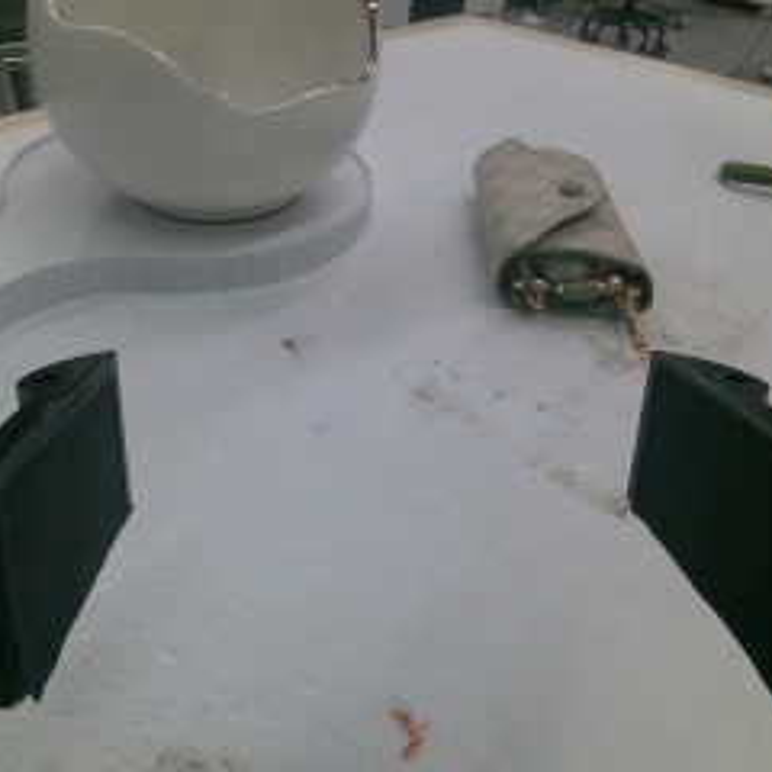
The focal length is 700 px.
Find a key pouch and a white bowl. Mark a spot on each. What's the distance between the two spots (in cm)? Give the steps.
Key pouch: at (558, 239), depth: about 26.6 cm
White bowl: at (207, 94), depth: about 22.7 cm
Gap across the image: about 13.3 cm
Depth gap = 26.6 - 22.7 = 3.9 cm
Distance = sqrt(gap across the image^2 + depth gap^2) = sqrt(13.3^2 + 3.9^2) = 13.9 cm
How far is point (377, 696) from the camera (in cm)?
15.1
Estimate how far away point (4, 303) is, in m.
0.244
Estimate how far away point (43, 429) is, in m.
0.080
